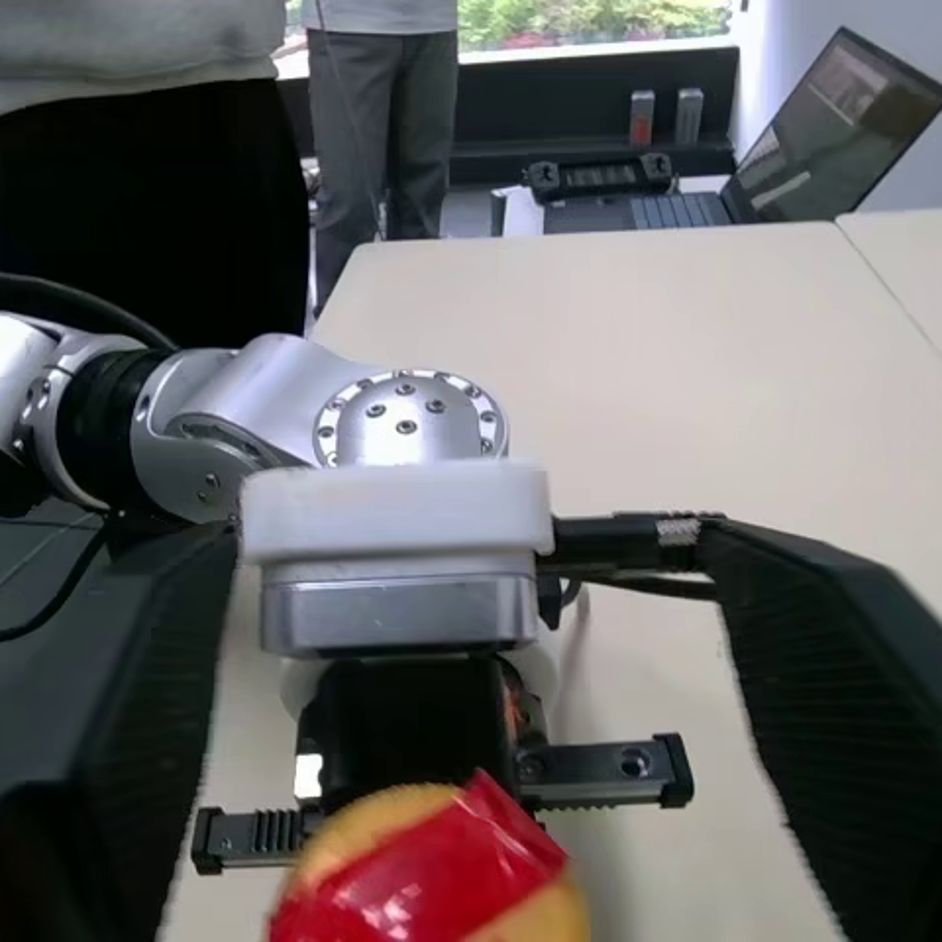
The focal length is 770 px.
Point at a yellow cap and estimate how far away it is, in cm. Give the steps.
Pixel: (432, 872)
Edge pixels: (303, 856), (568, 856)
Size in the image = 568 - 303 = 265 px
Physical size ≈ 3.0 cm
Depth = focal length * physical size / size in the image = 770 * 3.0 / 265 = 8.7 cm
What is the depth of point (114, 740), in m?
0.062
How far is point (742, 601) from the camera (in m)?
0.091
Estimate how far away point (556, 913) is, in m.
0.081
